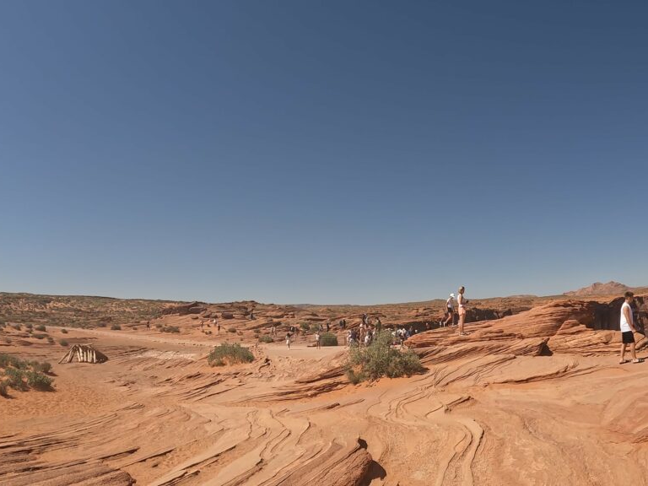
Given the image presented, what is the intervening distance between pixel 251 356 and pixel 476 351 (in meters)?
14.7

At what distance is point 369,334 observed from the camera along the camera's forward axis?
26.0m

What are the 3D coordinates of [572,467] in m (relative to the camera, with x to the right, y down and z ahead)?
(3.67, 3.36, 6.17)

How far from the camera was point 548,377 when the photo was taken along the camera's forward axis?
36.6ft

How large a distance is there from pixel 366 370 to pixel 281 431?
6.84m

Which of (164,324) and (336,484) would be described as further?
(164,324)

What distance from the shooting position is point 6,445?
306 inches

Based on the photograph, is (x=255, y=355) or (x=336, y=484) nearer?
(x=336, y=484)

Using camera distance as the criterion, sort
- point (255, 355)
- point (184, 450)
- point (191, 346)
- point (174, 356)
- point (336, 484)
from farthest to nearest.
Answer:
point (191, 346) → point (174, 356) → point (255, 355) → point (184, 450) → point (336, 484)

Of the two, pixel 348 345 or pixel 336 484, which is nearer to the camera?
pixel 336 484

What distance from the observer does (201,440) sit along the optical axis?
336 inches

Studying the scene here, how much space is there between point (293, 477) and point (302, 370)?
46.1ft

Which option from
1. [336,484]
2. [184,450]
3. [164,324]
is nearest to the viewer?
[336,484]

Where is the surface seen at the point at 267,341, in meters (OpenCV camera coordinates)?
(-5.66, 9.85, 39.25)

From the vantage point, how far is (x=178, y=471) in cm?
624

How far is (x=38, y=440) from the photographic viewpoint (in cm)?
837

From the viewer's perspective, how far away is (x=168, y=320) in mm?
65360

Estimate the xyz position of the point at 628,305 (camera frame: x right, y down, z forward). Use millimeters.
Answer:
(7814, 1631, 10829)

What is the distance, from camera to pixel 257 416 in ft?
35.2

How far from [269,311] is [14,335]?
39700 mm

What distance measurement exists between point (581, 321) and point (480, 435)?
12.3 meters

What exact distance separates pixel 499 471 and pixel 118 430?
28.9 ft

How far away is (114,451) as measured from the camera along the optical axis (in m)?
7.85
